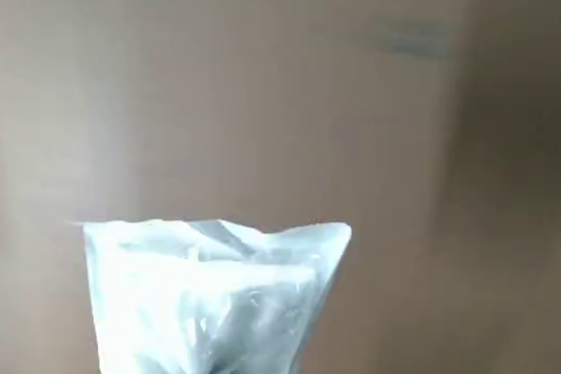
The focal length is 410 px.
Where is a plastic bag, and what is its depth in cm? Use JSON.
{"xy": [201, 302], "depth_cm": 18.5}
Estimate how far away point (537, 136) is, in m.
0.227
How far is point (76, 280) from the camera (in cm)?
37.1
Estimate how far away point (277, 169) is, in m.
0.275
